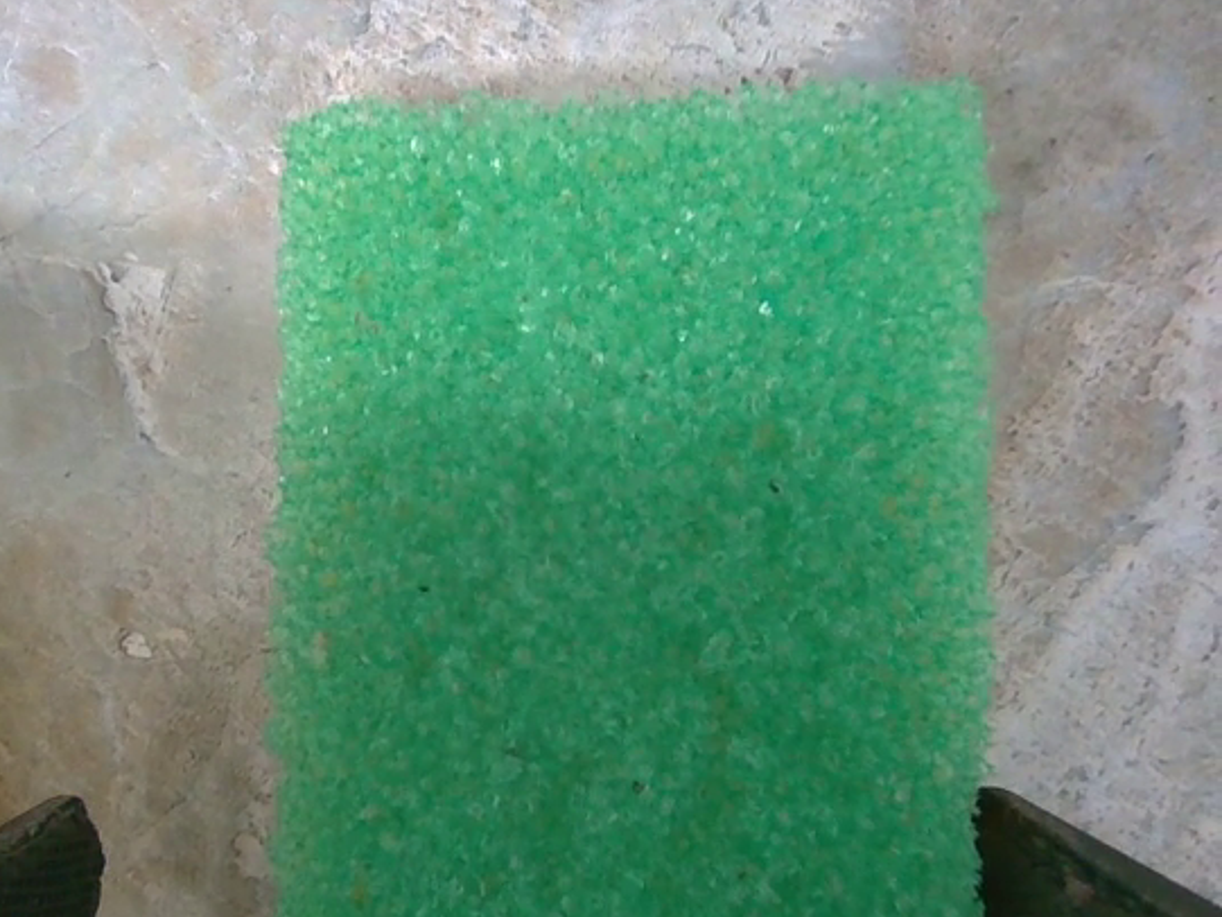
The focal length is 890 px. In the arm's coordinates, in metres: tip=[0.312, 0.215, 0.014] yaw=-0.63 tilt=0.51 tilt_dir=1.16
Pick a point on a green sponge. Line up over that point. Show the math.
Green sponge: at (626, 565)
Spot straight below the gripper: (531, 831)
Gap right in the image ≈ 0.010 m
Gap up in the image ≈ 0.030 m
Image right, in the arm's axes = (cos(yaw), sin(yaw)) = (cos(-0.63), sin(-0.63)) = (0.808, -0.589)
Image up, in the arm's axes = (-sin(yaw), cos(yaw)) = (0.589, 0.808)
Move = gap right · image right + gap up · image up = 0.010 · (0.808, -0.589) + 0.030 · (0.589, 0.808) = (0.026, 0.018) m
Target = tip + move = (0.312, 0.215) + (0.026, 0.018) = (0.338, 0.233) m
Length of the move = √(0.026² + 0.018²) = 0.032 m
Lined up before moving (within 0.02 m)? 0.032 ≥ 0.02, so no
